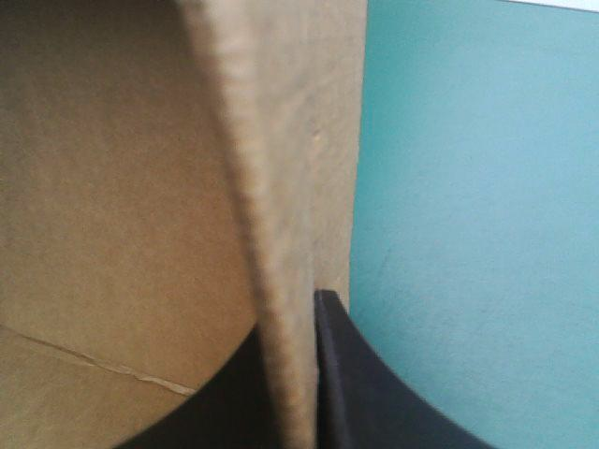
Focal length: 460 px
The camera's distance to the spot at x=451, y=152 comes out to 40.9 cm.
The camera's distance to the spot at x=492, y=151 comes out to 40.2 cm.
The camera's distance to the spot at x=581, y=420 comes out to 30.7 cm.
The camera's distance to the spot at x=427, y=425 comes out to 6.5 cm.
